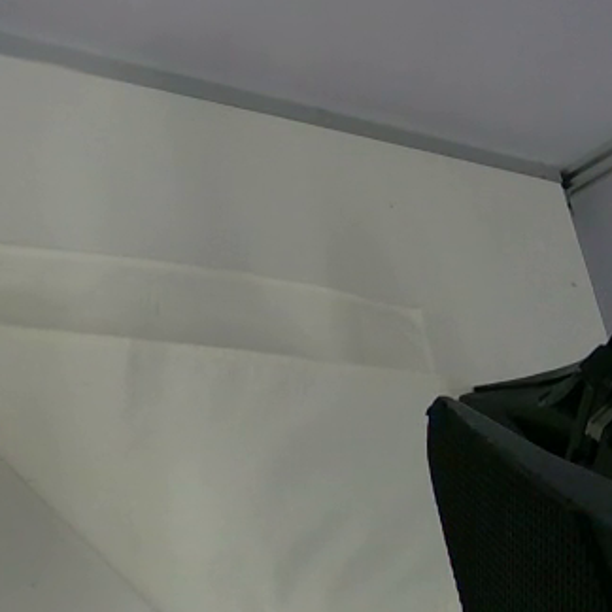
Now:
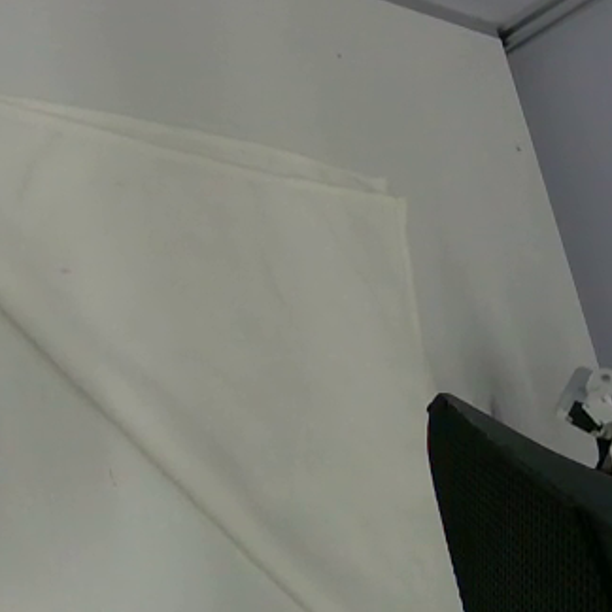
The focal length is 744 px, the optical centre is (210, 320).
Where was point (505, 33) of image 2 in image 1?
[568, 176]
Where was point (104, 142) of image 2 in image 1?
[174, 281]
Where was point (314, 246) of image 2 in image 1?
[354, 371]
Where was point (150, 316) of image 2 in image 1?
[199, 425]
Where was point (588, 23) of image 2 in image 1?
out of view
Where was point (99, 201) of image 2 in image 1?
[164, 328]
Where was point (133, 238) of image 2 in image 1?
[190, 360]
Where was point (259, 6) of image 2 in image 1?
[320, 165]
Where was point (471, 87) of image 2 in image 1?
[526, 228]
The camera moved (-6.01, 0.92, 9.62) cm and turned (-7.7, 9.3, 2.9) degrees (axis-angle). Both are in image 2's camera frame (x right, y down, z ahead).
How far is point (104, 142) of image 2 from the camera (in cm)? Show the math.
Match in image 1: (174, 281)
Lens distortion: small
Without the rotation = (174, 281) rotated by (7.7, -9.3, -2.9) degrees = (45, 182)
Disparity in x = 45 - 104 = -59 px
Pixels from centre = 45 - 210 = -165 px
Depth = (focal length · move right - pixels from centre · move ahead) / disparity = (744 · (-6.01) - (-165) · 9.62) / (-59) = (-4471.44 - (-1587.3)) / (-59) = -2884.14 / (-59) = 48.9 cm
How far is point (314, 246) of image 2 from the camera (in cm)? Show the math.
Match in image 1: (354, 371)
Lens distortion: small
Without the rotation = (354, 371) rotated by (7.7, -9.3, -2.9) degrees = (231, 266)
Disparity in x = 231 - 314 = -83 px
Pixels from centre = 231 - 210 = 21 px
Depth = (focal length · move right - pixels from centre · move ahead) / disparity = (744 · (-6.01) - 21 · 9.62) / (-83) = (-4471.44 - 202.02) / (-83) = -4673.46 / (-83) = 56.3 cm
